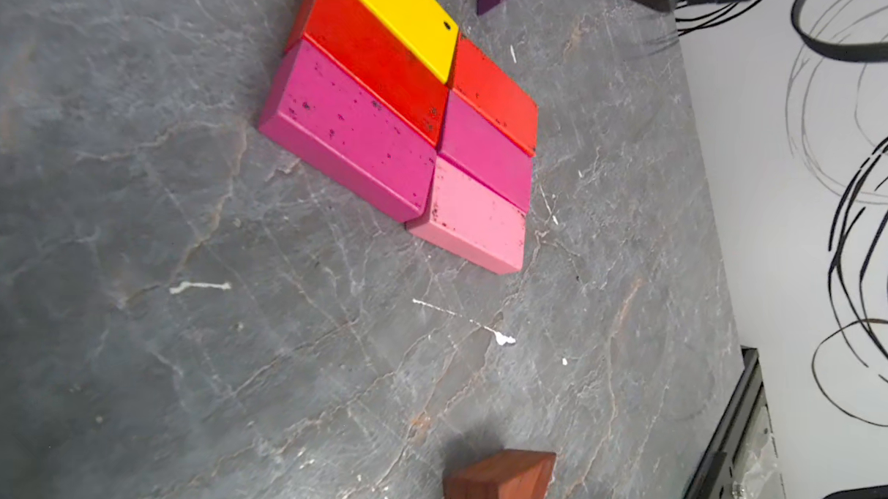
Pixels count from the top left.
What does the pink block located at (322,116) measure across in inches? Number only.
1.2
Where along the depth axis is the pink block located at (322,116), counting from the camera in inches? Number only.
6.2
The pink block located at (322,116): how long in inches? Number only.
2.4
